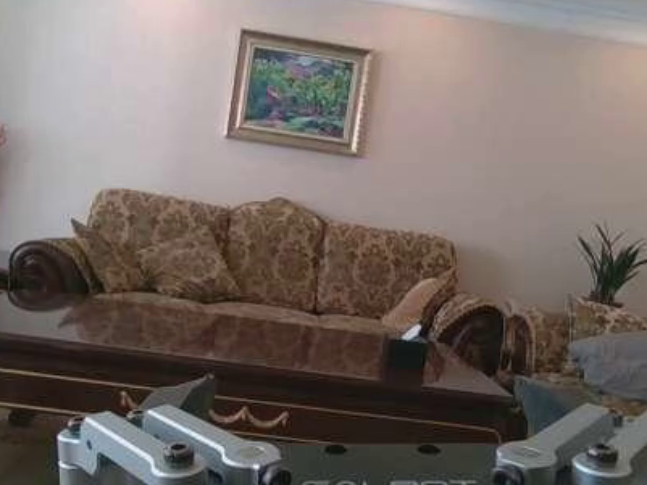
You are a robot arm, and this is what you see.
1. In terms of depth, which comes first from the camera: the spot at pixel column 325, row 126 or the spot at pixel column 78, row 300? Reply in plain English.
Depth-wise, of the spot at pixel column 325, row 126 and the spot at pixel column 78, row 300, the nearer is the spot at pixel column 78, row 300.
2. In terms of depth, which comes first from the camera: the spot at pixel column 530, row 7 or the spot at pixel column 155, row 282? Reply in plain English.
Depth-wise, of the spot at pixel column 530, row 7 and the spot at pixel column 155, row 282, the nearer is the spot at pixel column 155, row 282.
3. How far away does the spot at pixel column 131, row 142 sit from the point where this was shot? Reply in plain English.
In this image, the depth of the spot at pixel column 131, row 142 is roughly 3.76 metres.
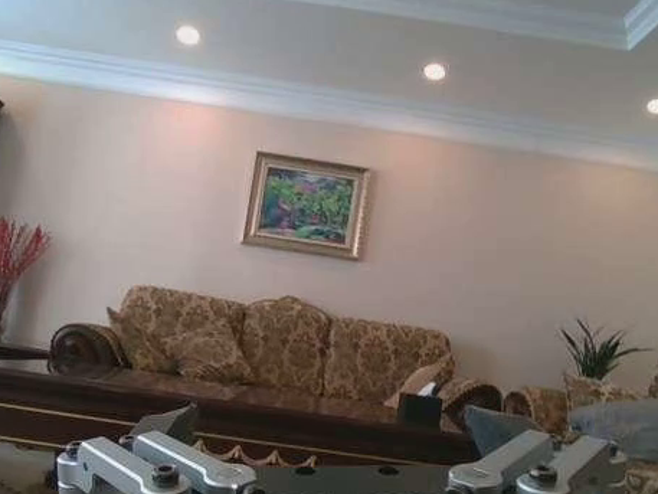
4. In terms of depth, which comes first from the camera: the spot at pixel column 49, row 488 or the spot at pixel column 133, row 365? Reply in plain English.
Depth-wise, of the spot at pixel column 49, row 488 and the spot at pixel column 133, row 365, the nearer is the spot at pixel column 49, row 488.
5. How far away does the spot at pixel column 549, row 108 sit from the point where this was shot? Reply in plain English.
In this image, the depth of the spot at pixel column 549, row 108 is roughly 3.91 metres.
